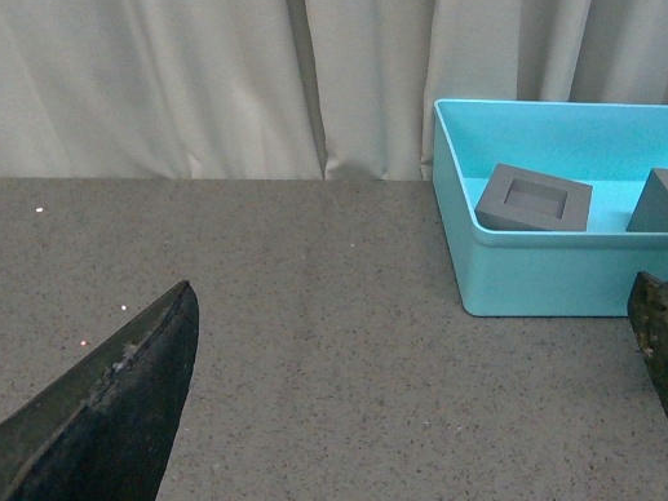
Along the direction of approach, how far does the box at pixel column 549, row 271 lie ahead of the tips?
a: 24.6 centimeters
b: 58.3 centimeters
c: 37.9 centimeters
a

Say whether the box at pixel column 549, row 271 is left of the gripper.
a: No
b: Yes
a

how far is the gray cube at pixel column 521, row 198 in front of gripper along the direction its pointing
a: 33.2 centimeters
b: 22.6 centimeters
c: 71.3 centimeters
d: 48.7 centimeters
a

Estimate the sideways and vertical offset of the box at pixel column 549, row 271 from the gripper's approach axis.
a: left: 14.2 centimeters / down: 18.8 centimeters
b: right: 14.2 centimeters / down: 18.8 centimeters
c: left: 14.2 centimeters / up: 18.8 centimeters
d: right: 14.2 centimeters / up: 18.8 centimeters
b

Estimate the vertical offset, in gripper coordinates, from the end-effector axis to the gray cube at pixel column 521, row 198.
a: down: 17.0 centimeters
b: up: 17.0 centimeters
a

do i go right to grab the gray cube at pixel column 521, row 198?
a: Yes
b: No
a

